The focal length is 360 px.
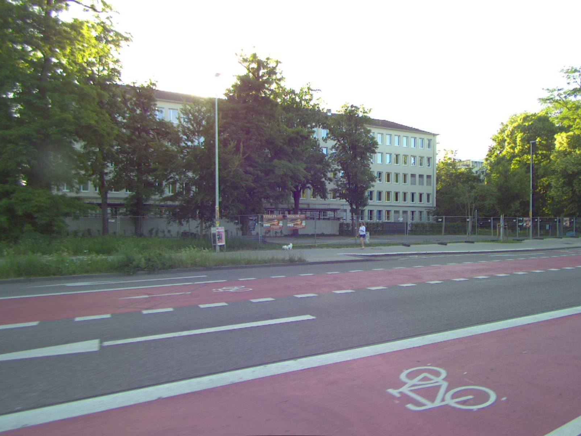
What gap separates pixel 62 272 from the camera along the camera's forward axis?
11003mm

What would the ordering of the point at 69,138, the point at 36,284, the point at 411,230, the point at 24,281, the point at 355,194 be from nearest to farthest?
the point at 36,284 → the point at 24,281 → the point at 69,138 → the point at 355,194 → the point at 411,230

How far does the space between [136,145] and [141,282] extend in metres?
27.9

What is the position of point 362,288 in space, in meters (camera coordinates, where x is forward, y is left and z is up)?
(8.08, -1.64, -1.53)

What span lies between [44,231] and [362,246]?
1662 cm

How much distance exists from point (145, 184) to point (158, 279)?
30316 millimetres

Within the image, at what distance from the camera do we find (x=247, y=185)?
27.0 metres

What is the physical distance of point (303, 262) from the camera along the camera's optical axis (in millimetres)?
14413

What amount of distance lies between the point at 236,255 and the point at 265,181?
12.8 m

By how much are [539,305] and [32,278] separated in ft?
41.3

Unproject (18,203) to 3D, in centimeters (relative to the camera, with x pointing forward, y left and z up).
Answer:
(1582, 1205, 61)

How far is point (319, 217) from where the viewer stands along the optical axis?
5810 centimetres

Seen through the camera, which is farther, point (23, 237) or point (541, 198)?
point (541, 198)

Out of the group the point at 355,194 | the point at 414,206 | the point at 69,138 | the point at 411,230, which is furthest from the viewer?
the point at 414,206

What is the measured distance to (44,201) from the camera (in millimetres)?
16195

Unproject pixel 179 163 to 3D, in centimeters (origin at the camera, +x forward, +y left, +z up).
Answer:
(2108, 655, 310)

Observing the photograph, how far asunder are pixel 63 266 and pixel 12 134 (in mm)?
8403

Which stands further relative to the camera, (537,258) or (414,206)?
(414,206)

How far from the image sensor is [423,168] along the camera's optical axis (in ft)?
216

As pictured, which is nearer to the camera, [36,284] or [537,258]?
[36,284]

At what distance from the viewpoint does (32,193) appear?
16325 millimetres

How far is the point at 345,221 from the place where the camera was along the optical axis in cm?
4875

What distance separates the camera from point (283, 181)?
89.0 feet
